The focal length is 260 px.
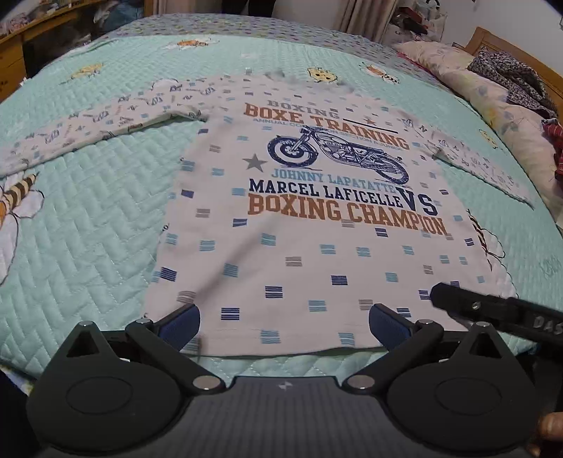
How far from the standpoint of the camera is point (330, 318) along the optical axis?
191mm

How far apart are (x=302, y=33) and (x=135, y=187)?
1.135 metres

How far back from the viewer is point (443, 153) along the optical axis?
389mm

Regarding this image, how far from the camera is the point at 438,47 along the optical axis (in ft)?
3.344

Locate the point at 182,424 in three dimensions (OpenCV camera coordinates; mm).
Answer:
(-22, 39, 43)

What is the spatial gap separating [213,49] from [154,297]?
65.6cm

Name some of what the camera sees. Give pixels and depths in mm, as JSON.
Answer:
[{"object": "shirt", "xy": [317, 247], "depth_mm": 226}, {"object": "bed", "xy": [88, 229], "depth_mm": 188}]

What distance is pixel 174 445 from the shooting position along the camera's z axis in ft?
0.121

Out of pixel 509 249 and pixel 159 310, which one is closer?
pixel 159 310

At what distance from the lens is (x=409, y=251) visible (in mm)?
245

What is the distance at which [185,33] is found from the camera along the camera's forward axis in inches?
27.00

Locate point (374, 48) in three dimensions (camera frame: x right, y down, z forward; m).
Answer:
(0.480, -1.048, 1.076)

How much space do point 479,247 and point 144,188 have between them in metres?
0.396

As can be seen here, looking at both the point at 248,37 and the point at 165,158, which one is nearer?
the point at 165,158

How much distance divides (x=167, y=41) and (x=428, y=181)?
814mm

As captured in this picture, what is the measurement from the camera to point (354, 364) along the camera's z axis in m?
0.174

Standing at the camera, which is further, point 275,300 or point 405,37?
point 405,37

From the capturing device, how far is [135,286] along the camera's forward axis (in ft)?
0.566
